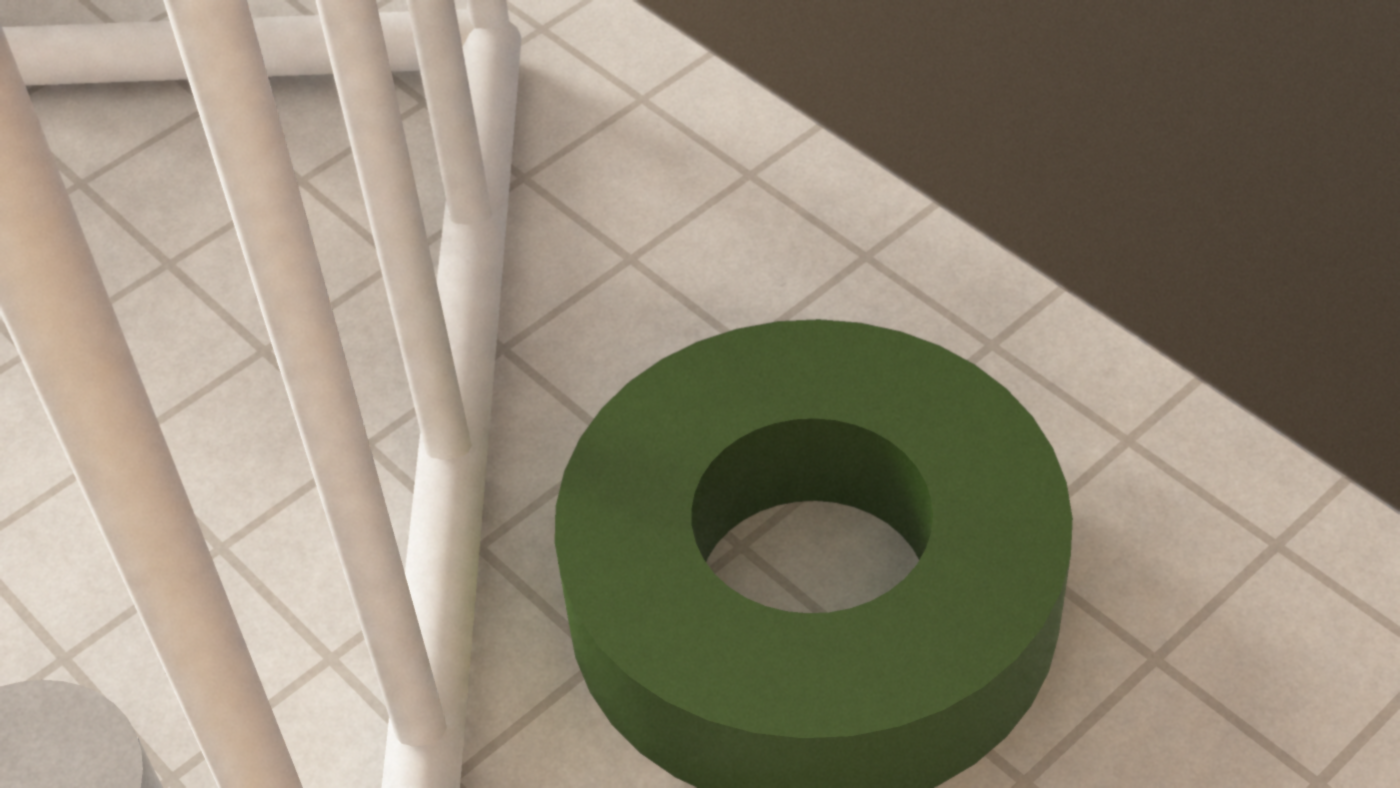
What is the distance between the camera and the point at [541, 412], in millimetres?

315 millimetres

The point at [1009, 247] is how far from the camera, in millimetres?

815 millimetres

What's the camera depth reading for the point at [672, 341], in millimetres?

323 millimetres

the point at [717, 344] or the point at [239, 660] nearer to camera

the point at [239, 660]

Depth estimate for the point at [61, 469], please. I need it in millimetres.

313 millimetres

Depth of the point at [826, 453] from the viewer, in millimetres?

293 millimetres

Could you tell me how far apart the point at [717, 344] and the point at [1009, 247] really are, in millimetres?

533 millimetres

